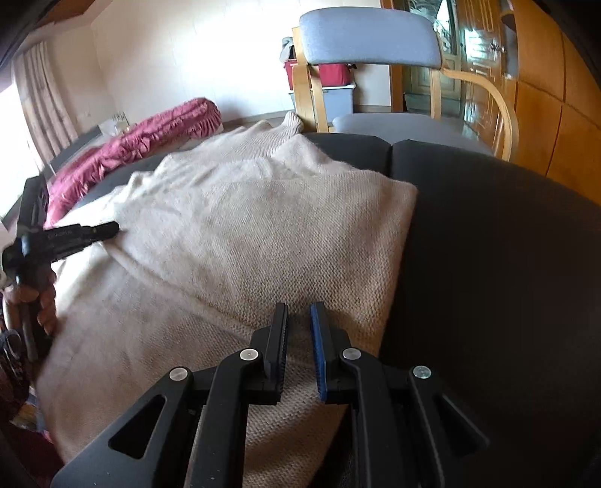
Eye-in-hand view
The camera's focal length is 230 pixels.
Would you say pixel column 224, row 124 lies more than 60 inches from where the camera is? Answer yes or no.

Yes

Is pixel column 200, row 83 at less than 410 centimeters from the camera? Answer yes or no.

Yes

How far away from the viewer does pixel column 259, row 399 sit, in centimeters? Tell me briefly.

The depth of pixel column 259, row 399 is 6.6 centimeters.

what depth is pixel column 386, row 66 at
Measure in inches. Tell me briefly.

The range from the camera to pixel column 386, row 66 is 62.0 inches.

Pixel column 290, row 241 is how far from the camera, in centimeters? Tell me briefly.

From the viewpoint of this photo, pixel column 290, row 241 is 15.1 centimeters away.

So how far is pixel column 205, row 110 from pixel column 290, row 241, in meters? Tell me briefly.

distance from pixel column 205, row 110 to pixel column 290, row 241 is roughly 1.939 meters

